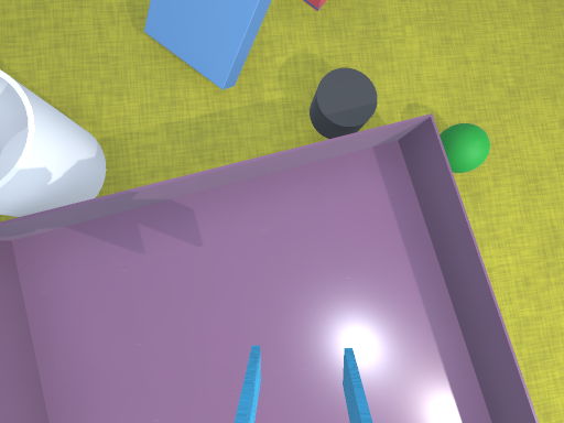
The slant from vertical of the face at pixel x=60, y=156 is 0°.
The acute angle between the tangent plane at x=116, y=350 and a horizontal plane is 0°.
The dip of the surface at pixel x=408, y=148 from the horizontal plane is 90°.
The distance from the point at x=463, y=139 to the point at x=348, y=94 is 93 millimetres.
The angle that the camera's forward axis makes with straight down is 9°.
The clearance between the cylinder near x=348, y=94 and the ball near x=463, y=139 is 59 millimetres.
